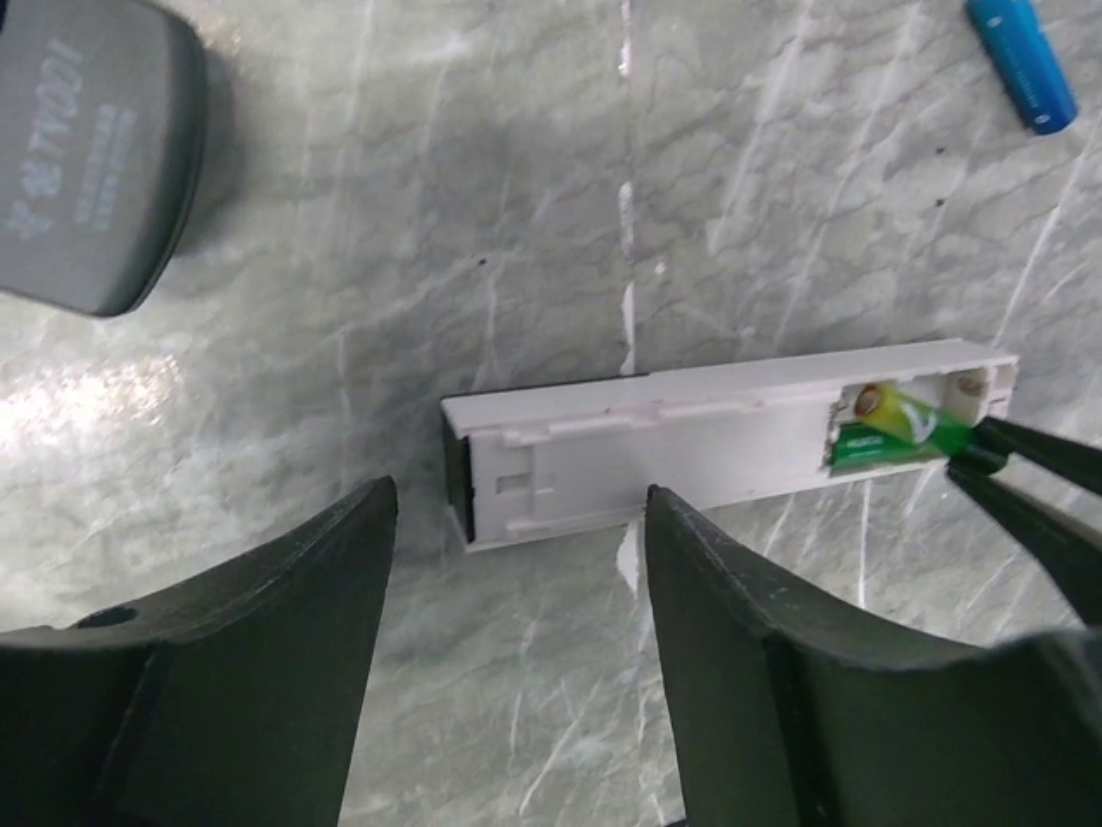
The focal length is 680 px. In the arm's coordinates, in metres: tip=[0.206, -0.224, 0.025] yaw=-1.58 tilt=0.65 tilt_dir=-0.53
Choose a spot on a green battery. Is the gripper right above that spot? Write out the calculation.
Green battery: pixel (863, 447)
Spot straight below the gripper: (521, 497)
Offset right in the image ≈ 0.087 m
Offset up in the image ≈ 0.005 m
Image right, in the arm's axes = (cos(yaw), sin(yaw)) = (cos(-1.58), sin(-1.58)) = (-0.009, -1.000)
Image up, in the arm's axes = (-sin(yaw), cos(yaw)) = (1.000, -0.009)
Move = offset right * image right + offset up * image up = 0.087 * (-0.009, -1.000) + 0.005 * (1.000, -0.009) = (0.004, -0.087) m
New position = tip + move = (0.206, -0.224) + (0.004, -0.087) = (0.210, -0.311) m
Distance to move = sqrt(0.004^2 + (-0.087)^2) = 0.087 m
Lined up (within 0.02 m)? 0.087 >= 0.02, so no
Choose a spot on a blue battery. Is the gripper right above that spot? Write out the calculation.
Blue battery: pixel (1030, 78)
Spot straight below the gripper: (521, 497)
Offset right in the image ≈ 0.134 m
Offset up in the image ≈ 0.092 m
Image right, in the arm's axes = (cos(yaw), sin(yaw)) = (cos(-1.58), sin(-1.58)) = (-0.009, -1.000)
Image up, in the arm's axes = (-sin(yaw), cos(yaw)) = (1.000, -0.009)
Move = offset right * image right + offset up * image up = 0.134 * (-0.009, -1.000) + 0.092 * (1.000, -0.009) = (0.091, -0.135) m
New position = tip + move = (0.206, -0.224) + (0.091, -0.135) = (0.297, -0.359) m
Distance to move = sqrt(0.091^2 + (-0.135)^2) = 0.163 m
Lined up (within 0.02 m)? 0.163 >= 0.02, so no
